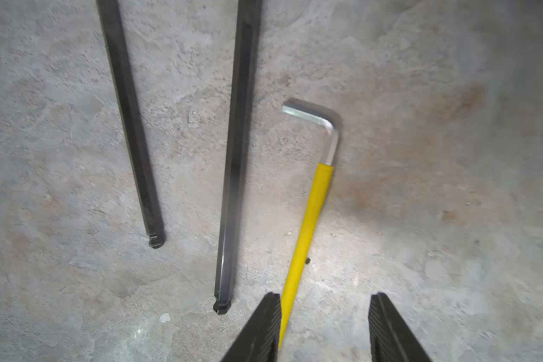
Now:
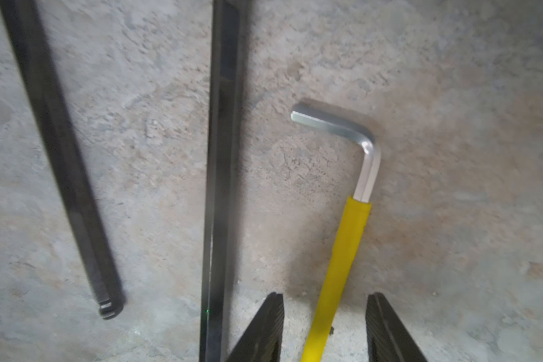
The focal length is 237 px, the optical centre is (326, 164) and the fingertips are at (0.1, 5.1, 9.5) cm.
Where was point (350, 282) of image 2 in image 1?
[321, 224]
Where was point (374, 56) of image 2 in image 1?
[335, 71]
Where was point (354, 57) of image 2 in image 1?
[323, 72]
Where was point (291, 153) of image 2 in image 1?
[282, 133]
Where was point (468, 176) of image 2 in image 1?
[398, 150]
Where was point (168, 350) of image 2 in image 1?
[193, 276]
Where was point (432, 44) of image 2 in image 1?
[371, 64]
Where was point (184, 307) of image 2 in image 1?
[206, 244]
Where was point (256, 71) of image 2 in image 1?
[261, 80]
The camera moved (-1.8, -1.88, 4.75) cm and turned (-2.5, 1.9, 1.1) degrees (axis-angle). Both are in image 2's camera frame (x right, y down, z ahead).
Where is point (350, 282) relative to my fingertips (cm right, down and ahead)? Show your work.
Match in image 1: (321, 224)
Lens distortion: small
Without the rotation = (321, 224) rotated by (2.5, -1.9, -1.1) degrees = (314, 213)
Parallax in y = 213 - 282 = -69 px
Pixels from centre = 213 - 164 = 49 px
Depth = (focal length * move down - pixels from centre * move ahead) / parallax = (237 * (-1.88) - 49 * 4.75) / (-69) = (-445.56 - 232.75) / (-69) = -678.31 / (-69) = 9.8 cm
Right of the camera: about 1.0 cm
Down from the camera: about 4.5 cm
Offset = (right, down, depth) - fingertips = (1.0, 4.5, 9.8) - (0.1, 5.1, 9.5) = (0.9, -0.6, 0.3) cm
Would closing now pinch that exact spot? maybe
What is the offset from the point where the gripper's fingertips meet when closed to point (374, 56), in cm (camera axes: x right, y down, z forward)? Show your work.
Match in image 1: (335, 71)
Lens distortion: small
Without the rotation = (335, 71) rotated by (2.5, -1.9, -1.1) degrees = (325, 59)
Parallax in x = 325 - 374 = -49 px
Pixels from centre = 325 - 326 = -1 px
Depth = (focal length * move right - pixels from centre * move ahead) / parallax = (237 * (-1.8) - (-1) * 4.75) / (-49) = (-426.6 - (-4.75)) / (-49) = -421.85 / (-49) = 8.6 cm
Right of the camera: about 1.8 cm
Down from the camera: about -3.6 cm
Offset = (right, down, depth) - fingertips = (1.8, -3.6, 8.6) - (0.1, 5.1, 9.5) = (1.7, -8.7, -0.9) cm
Would closing now pinch that exact spot? no
